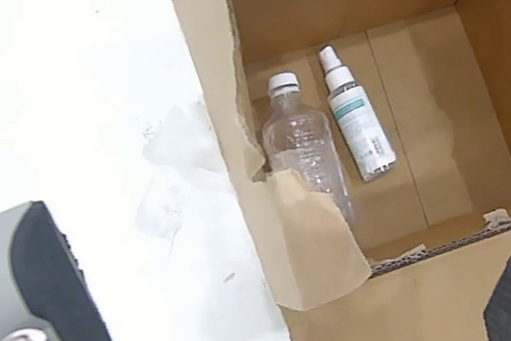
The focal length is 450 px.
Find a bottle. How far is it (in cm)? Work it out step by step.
Location: (355, 116)
Edge pixels: (322, 48), (382, 173)
Span in the image = sqrt((382 - 322)^2 + (173 - 48)^2) = 139 px
Actual span: about 13.9 cm
Distance = focal length * actual span / span in the image = 450 * 13.9 / 139 = 45.0 cm
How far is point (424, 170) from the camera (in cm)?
46.6
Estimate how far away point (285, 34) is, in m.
0.426
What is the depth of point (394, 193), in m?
0.461
